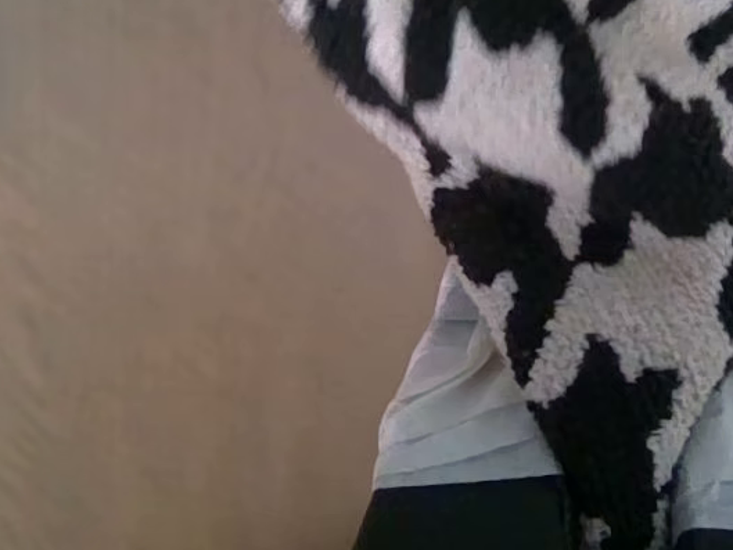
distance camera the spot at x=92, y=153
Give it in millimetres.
370 mm

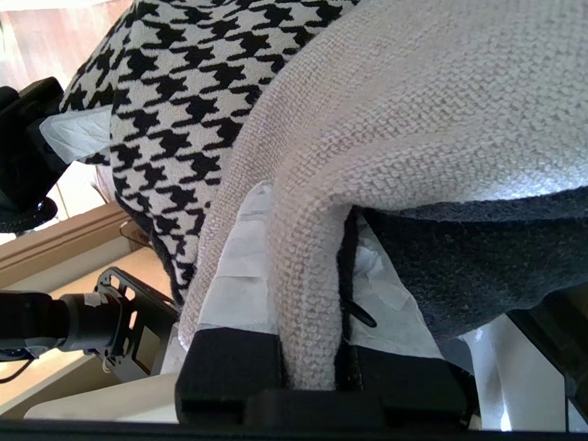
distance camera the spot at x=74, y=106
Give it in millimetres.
210 mm

